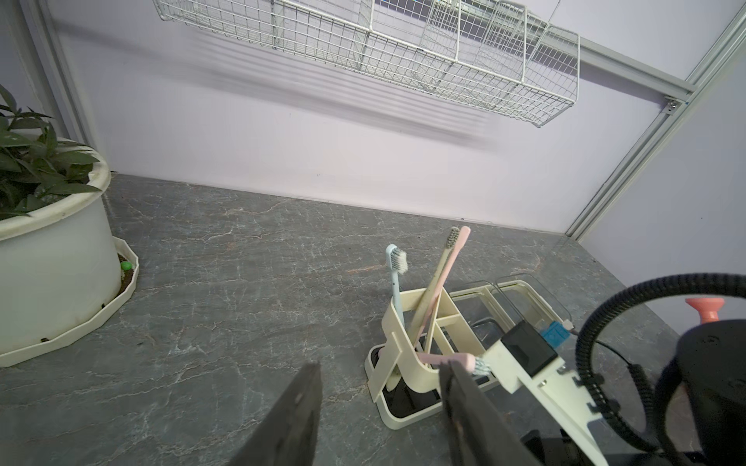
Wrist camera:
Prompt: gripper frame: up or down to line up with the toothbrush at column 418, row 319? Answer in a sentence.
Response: Go down.

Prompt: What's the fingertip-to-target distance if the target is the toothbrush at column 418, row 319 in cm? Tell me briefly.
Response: 17.8 cm from the fingertips.

